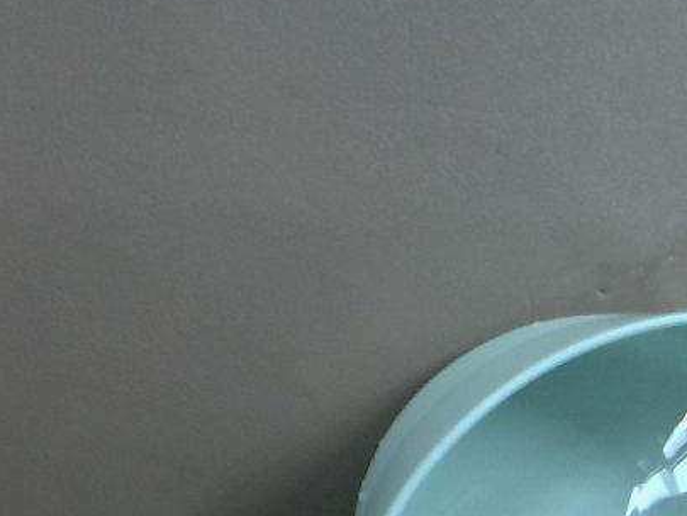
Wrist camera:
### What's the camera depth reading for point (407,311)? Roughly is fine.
The camera is 170 mm from point (407,311).

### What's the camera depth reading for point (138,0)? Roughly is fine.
The camera is 151 mm from point (138,0).

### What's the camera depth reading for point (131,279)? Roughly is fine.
The camera is 159 mm from point (131,279).

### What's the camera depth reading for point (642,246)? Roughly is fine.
The camera is 178 mm from point (642,246).

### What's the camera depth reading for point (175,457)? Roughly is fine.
The camera is 166 mm from point (175,457).

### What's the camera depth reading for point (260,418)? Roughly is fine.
The camera is 168 mm from point (260,418).

